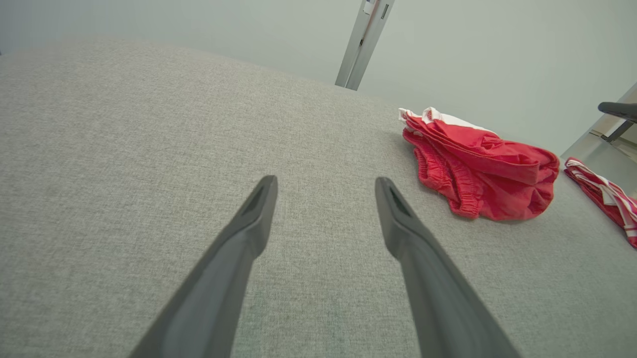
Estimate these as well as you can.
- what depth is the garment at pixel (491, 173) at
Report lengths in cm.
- about 23.7 cm
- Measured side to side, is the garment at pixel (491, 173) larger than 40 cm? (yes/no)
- no
